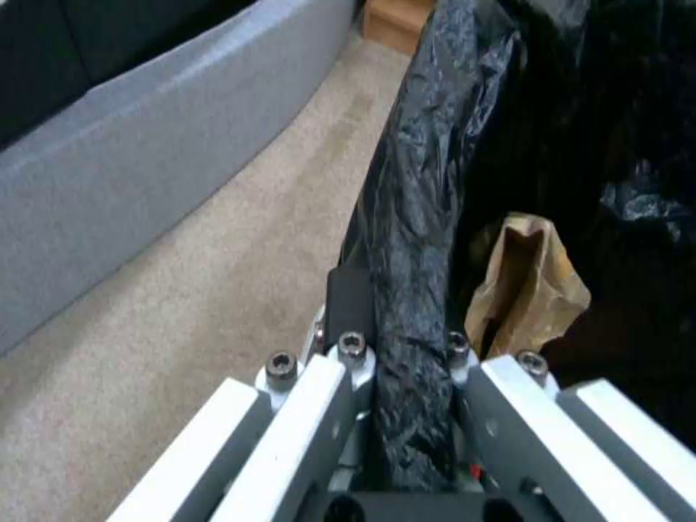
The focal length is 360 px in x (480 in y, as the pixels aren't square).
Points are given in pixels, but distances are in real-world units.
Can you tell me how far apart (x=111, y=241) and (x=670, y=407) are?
0.592 m

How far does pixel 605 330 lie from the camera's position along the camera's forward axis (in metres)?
0.210

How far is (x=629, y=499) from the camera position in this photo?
5.6 cm

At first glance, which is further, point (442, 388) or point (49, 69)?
point (49, 69)

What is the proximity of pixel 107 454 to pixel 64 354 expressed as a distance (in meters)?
0.126

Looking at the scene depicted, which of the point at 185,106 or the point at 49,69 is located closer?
the point at 49,69

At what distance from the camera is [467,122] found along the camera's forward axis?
4.61 inches

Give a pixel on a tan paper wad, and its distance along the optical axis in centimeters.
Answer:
(525,289), 20.5 centimeters

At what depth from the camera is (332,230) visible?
0.616 metres

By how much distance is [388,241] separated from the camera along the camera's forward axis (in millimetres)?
105

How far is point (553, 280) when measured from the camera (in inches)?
7.82

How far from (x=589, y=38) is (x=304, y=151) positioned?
1.937 feet

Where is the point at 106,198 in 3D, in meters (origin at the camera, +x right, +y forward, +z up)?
(-0.313, 0.453, 0.058)

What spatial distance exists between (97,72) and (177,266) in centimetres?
21.7

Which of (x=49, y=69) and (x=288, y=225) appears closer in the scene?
(x=49, y=69)

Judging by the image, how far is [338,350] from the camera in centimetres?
9.5

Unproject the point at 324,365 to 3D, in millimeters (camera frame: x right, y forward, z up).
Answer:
(-6, 87, -20)

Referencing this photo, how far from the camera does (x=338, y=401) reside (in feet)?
0.268
